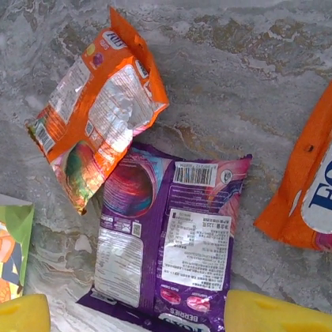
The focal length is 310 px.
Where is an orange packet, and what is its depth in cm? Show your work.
Pixel: (97, 104)
Endpoints: (52, 168), (147, 45)
Apparent size = √((147 − 52)² + (168 − 45)²) = 155 px
True size ≈ 14.8 cm
Distance from the camera = focal length × true size ÷ apparent size = 310 × 14.8 ÷ 155 = 29.6 cm
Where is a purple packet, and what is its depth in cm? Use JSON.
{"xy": [168, 238], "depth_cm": 24.8}
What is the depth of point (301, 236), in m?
0.21
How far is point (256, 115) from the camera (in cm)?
25.6
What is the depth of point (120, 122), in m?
0.26
